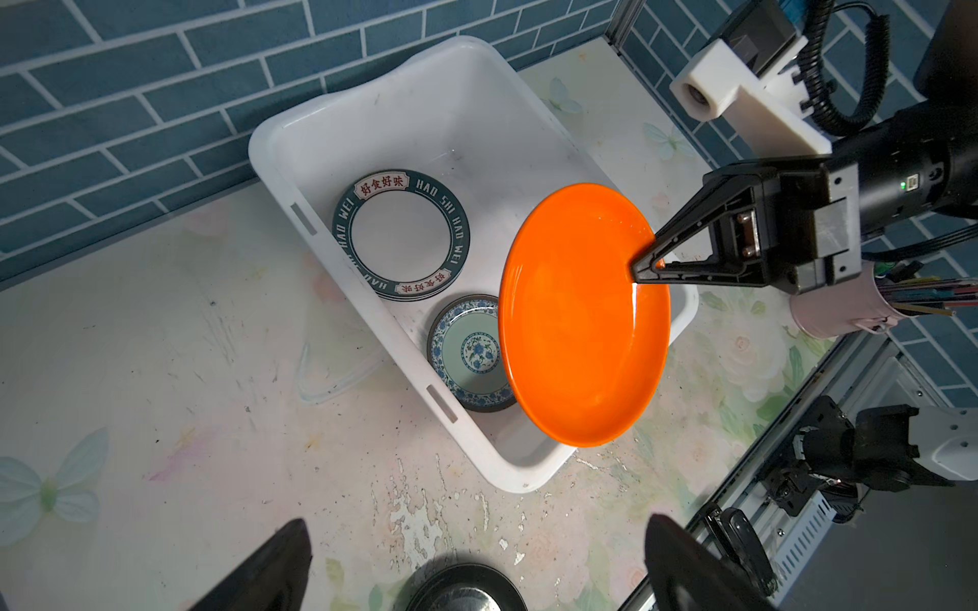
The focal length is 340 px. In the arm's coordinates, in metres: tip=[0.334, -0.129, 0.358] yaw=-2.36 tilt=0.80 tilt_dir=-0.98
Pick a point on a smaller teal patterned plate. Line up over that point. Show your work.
Smaller teal patterned plate: at (465, 354)
Spot straight below the gripper: (417, 472)
Offset right in the image ≈ 0.056 m
Offset up in the image ≈ 0.137 m
Image right, in the arm's axes = (cos(yaw), sin(yaw)) = (cos(-2.36), sin(-2.36)) = (-0.710, -0.704)
Image up, in the arm's axes = (-sin(yaw), cos(yaw)) = (0.704, -0.710)
Move = offset right * image right + offset up * image up = 0.056 * (-0.710, -0.704) + 0.137 * (0.704, -0.710) = (0.057, -0.137) m
Goal = tip + move = (0.334, -0.129) + (0.057, -0.137) = (0.391, -0.266) m
Length of the move = sqrt(0.057^2 + (-0.137)^2) = 0.148 m
Lined up before moving (within 0.02 m)? 0.148 >= 0.02, so no
